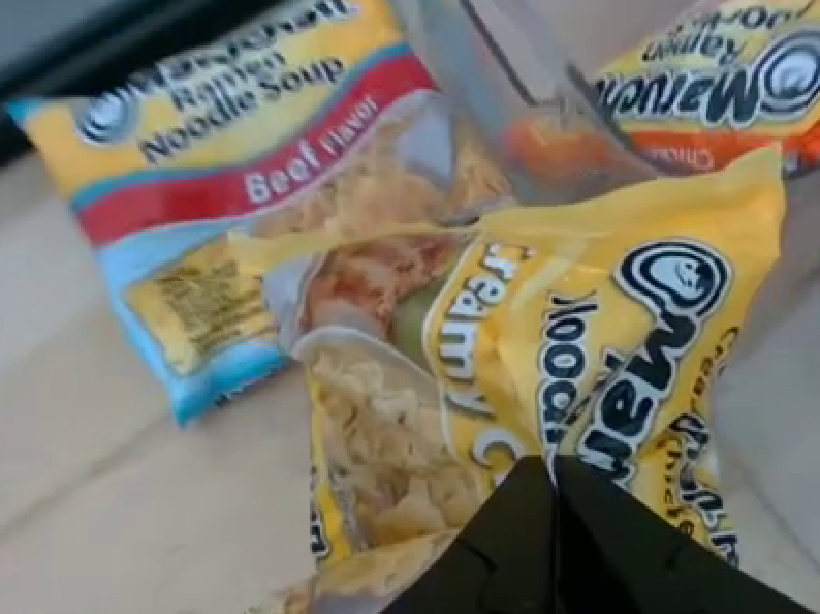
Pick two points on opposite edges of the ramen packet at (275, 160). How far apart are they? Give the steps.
True size ≈ 12.5 cm
Opposite edges: (100, 262), (428, 73)
Size in the image = sqrt((428 - 100)^2 + (262 - 73)^2) = 379 px
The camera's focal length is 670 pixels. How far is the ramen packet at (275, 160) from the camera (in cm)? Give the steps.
Depth = focal length * true size / size in the image = 670 * 12.5 / 379 = 22.1 cm
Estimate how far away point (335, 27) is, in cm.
22.7
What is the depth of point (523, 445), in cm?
10.6
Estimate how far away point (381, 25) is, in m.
0.232
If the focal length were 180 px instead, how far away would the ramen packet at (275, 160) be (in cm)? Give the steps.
Depth = focal length * true size / size in the image = 180 * 12.5 / 379 = 5.9 cm
